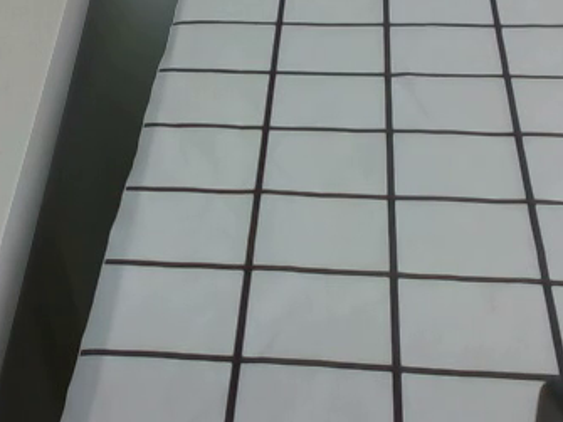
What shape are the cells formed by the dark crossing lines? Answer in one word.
Rectangular
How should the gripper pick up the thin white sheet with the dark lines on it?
Pinch it gently at an edge and lift slowly so it doesn't crease or tear.
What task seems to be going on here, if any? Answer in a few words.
No clear task visible.
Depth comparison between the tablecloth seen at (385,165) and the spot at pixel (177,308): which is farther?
the tablecloth seen at (385,165)
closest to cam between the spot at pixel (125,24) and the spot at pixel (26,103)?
the spot at pixel (26,103)
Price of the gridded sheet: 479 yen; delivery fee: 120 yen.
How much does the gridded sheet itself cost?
The gridded sheet costs 479 yen.
